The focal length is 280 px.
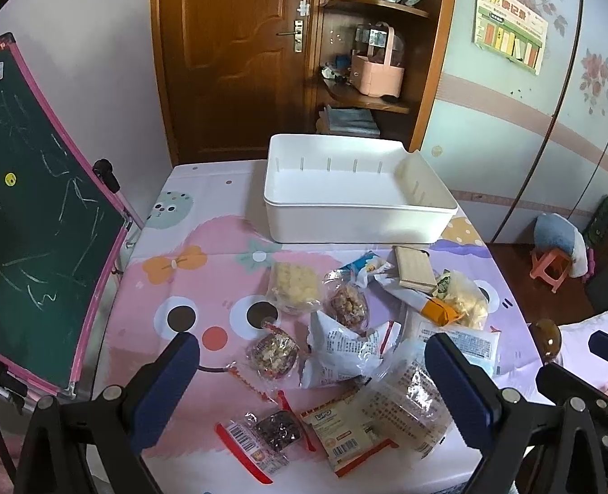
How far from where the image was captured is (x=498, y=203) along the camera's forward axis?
1.239 m

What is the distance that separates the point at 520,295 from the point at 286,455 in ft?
5.235

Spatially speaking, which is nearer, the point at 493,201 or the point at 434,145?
the point at 434,145

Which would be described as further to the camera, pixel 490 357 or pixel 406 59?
pixel 406 59

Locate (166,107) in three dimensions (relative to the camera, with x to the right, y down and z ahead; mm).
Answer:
(-824, -847, 1366)

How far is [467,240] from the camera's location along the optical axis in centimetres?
47.9

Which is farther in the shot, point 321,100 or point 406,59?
point 321,100

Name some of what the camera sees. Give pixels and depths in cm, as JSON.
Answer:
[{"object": "white bin", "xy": [346, 187], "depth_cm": 57.1}, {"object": "snacks", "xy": [346, 339], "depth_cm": 27.2}, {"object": "table", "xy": [185, 276], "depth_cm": 39.2}]

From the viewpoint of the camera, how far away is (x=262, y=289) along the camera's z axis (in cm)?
38.3

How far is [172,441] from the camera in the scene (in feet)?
0.742

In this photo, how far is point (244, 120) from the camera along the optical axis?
150.9 centimetres

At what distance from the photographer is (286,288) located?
32.9cm

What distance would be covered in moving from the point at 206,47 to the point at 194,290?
56.78 inches

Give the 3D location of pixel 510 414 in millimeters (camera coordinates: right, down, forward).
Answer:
(58, 47, 51)

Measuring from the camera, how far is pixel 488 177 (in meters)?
1.118

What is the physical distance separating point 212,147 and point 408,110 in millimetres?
1205

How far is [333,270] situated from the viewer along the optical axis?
0.393 m

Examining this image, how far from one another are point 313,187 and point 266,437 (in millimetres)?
463
